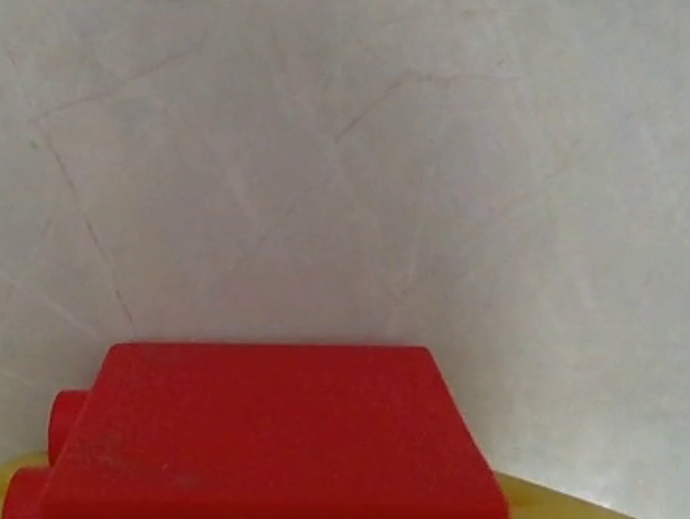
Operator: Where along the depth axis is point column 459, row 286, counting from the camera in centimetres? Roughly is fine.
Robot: 10 centimetres
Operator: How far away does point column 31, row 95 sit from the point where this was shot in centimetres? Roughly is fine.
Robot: 8 centimetres
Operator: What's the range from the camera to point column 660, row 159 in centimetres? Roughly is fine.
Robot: 9 centimetres
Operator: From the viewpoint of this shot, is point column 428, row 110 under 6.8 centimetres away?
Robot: no
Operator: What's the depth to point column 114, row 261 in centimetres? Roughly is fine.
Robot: 9 centimetres
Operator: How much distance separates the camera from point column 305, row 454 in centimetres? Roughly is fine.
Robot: 7 centimetres
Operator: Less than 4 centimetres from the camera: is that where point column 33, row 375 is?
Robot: no
